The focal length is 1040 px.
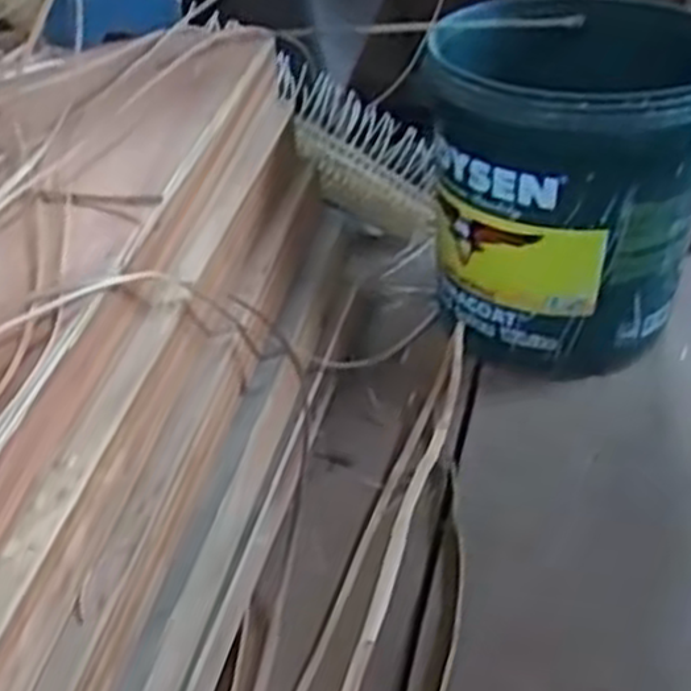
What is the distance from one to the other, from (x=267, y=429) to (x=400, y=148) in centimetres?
58.2

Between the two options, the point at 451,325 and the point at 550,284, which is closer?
the point at 550,284

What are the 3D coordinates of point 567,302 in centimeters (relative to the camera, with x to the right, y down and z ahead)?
(23.3, -4.5, 111.0)

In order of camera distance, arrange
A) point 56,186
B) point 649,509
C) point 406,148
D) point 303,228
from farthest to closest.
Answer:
1. point 406,148
2. point 303,228
3. point 649,509
4. point 56,186

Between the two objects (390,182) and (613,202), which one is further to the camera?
(390,182)

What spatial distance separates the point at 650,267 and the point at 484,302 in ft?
0.577

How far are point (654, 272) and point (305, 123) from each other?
46.4cm

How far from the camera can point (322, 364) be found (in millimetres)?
1046

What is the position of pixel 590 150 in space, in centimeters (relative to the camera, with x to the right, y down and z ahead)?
(23.5, -18.7, 102.5)

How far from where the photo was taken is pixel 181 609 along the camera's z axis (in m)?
0.732

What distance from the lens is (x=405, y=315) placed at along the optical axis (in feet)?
4.358

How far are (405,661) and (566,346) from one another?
0.429 metres

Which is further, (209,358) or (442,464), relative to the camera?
(442,464)

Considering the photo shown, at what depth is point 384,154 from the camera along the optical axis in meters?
1.377

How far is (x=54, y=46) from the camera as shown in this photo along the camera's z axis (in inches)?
41.43

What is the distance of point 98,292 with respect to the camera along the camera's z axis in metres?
0.673

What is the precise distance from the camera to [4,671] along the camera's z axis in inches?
21.40

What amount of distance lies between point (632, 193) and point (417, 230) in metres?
0.450

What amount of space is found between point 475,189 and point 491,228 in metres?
0.045

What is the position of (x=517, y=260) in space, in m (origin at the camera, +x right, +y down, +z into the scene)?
(0.181, -0.089, 1.110)

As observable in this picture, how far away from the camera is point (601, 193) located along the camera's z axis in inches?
41.03

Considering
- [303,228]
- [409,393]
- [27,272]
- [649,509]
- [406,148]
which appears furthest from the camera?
[406,148]

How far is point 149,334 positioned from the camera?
746 millimetres
